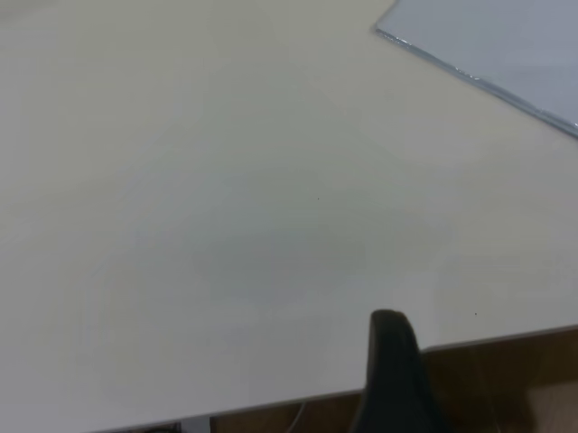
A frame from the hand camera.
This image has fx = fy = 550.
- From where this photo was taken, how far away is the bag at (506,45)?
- Around 60.2 centimeters.
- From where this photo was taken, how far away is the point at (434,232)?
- Around 51.4 centimeters.
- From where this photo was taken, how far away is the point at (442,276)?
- Around 49.6 centimeters.
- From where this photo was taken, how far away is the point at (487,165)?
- Around 54.2 centimeters.
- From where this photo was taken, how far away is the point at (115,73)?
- Around 59.9 centimeters.
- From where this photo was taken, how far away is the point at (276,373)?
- Around 46.2 centimeters.
